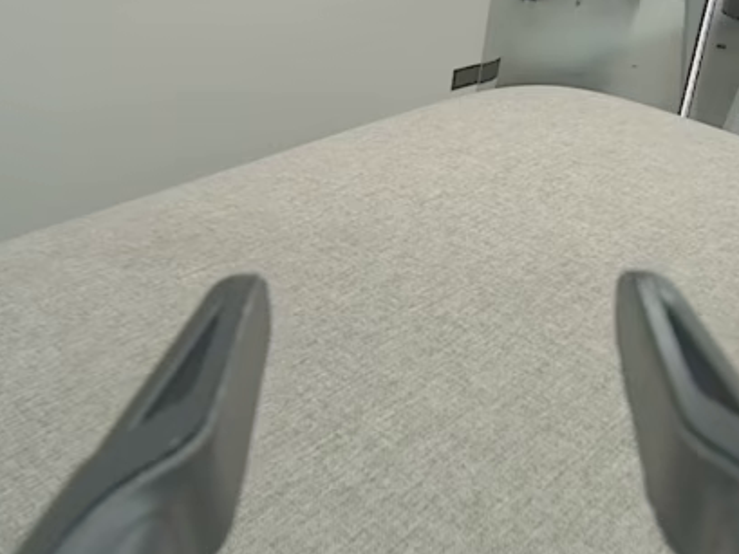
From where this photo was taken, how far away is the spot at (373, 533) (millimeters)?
The camera is 228 mm from the spot at (373, 533).
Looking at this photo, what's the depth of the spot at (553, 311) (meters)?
Depth: 0.326 m.
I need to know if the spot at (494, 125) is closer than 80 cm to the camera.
yes
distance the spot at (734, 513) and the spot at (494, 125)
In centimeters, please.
Straight line: 45.9 cm.
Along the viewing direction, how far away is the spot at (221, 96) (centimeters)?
64.3 cm or so.
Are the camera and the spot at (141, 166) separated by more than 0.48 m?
yes
